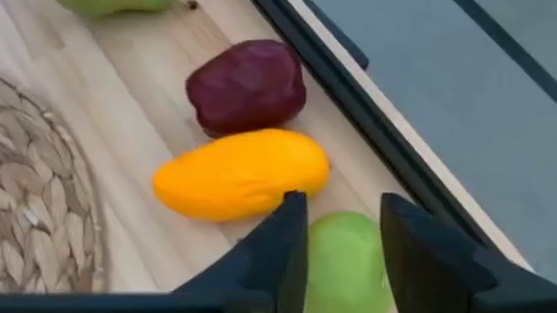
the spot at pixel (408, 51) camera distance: 52.5 in
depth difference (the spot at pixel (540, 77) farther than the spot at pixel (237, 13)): 37.6 in
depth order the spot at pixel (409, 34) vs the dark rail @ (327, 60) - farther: the spot at pixel (409, 34)
